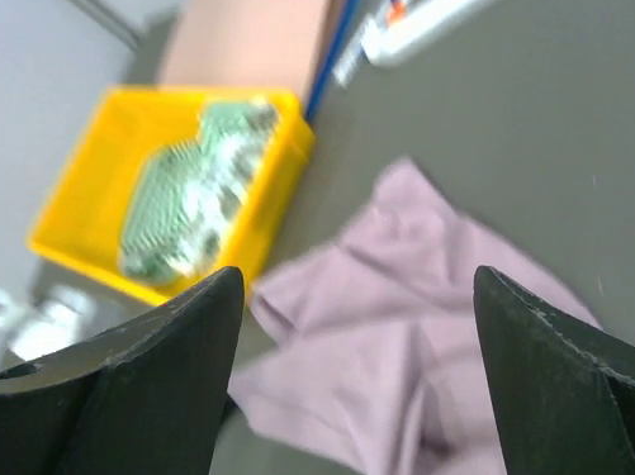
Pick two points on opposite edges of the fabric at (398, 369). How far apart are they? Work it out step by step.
Real size ≈ 20.7 cm
Endpoints: (343, 463), (482, 226)
Size in the image = √((482 − 343)² + (463 − 226)²) = 275 px
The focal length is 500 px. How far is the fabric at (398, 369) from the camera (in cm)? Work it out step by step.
Depth = focal length × real size ÷ size in the image = 500 × 20.7 ÷ 275 = 37.6 cm
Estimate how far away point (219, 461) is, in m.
0.447
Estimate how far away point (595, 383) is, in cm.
7.3
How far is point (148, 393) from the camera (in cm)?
8.3
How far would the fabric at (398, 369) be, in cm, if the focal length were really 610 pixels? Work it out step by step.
Depth = focal length × real size ÷ size in the image = 610 × 20.7 ÷ 275 = 45.9 cm
